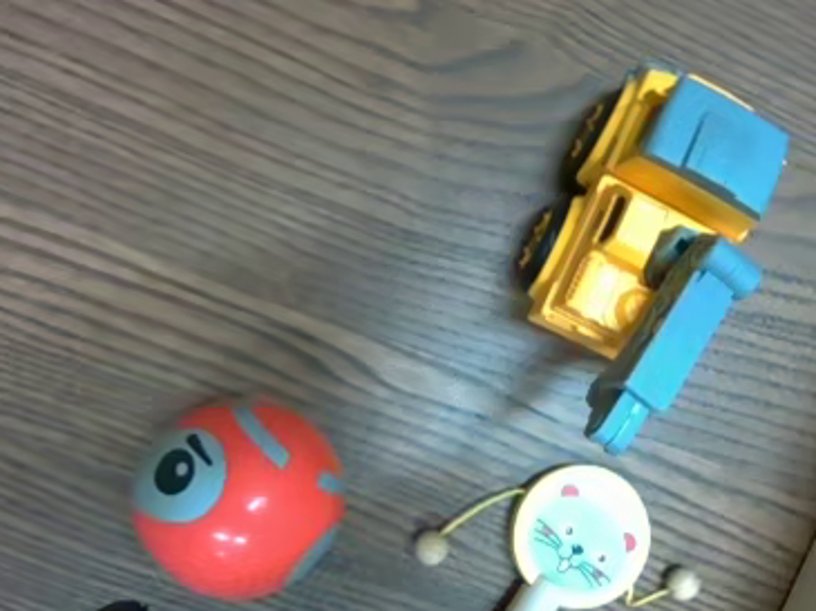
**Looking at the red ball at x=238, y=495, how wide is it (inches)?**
About 2.2 in

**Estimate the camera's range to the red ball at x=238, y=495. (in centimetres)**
About 19.7 cm

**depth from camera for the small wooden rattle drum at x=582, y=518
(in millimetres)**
About 262 mm

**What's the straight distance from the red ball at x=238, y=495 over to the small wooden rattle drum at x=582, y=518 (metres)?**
About 0.120 m

